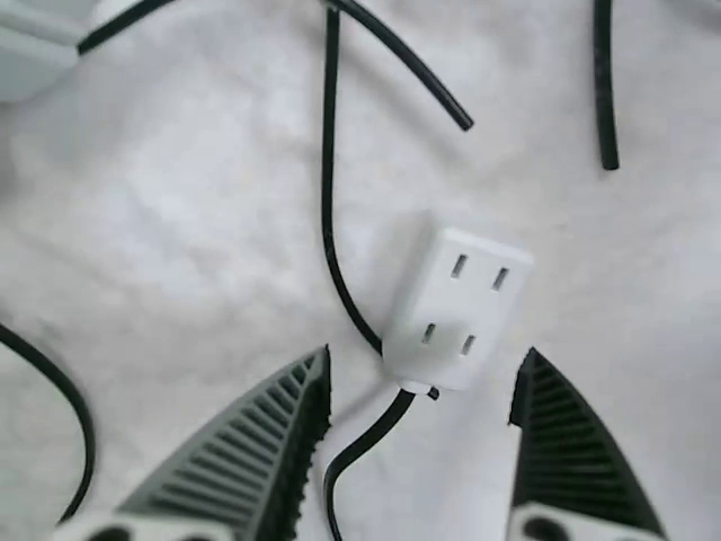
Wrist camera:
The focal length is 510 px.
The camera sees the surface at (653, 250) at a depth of 14.9 cm.
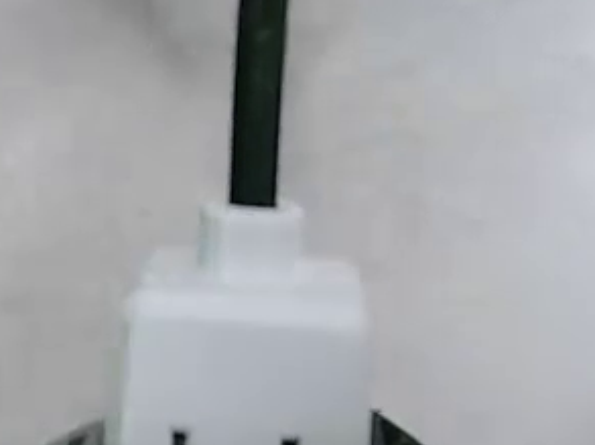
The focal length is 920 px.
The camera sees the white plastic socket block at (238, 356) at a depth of 10.8 cm.
